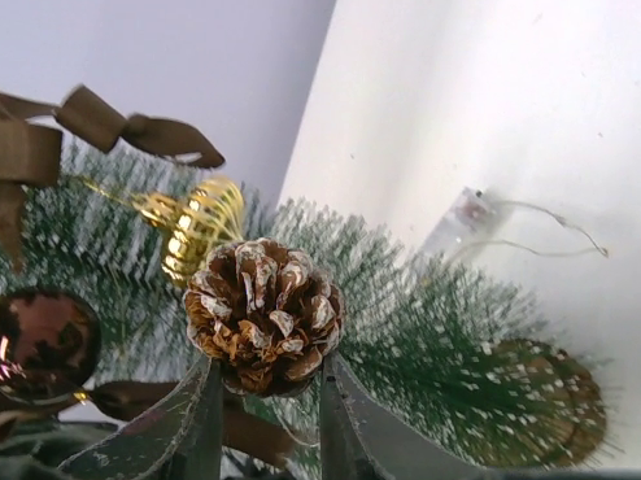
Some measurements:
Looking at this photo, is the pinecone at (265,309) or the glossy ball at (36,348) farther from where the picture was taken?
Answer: the glossy ball
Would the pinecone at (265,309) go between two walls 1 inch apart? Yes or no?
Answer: no
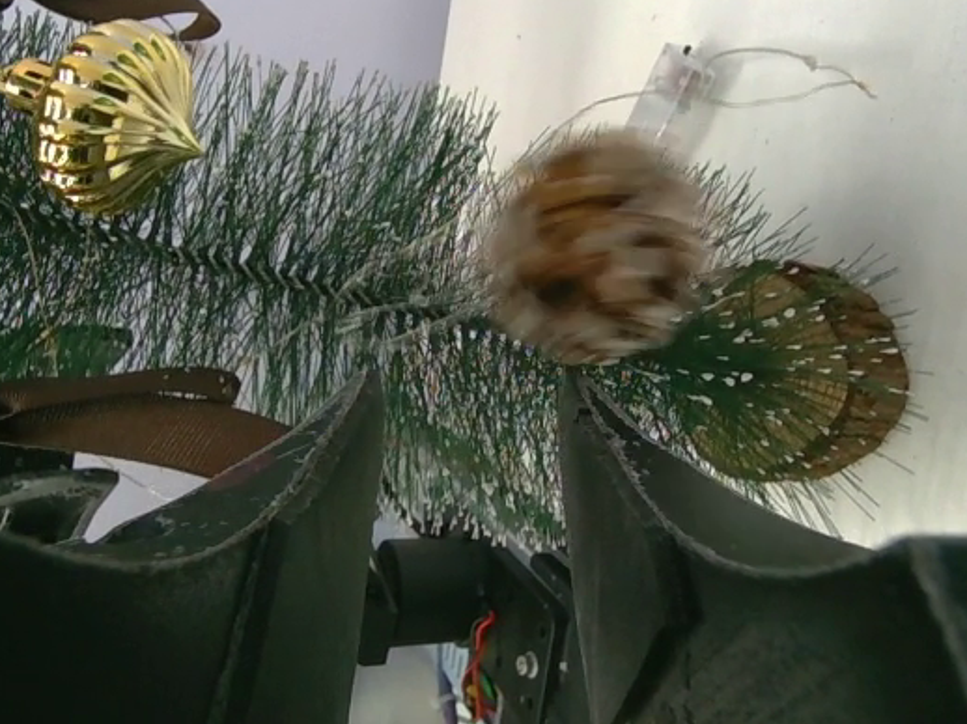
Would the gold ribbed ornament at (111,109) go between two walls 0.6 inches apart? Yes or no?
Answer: no
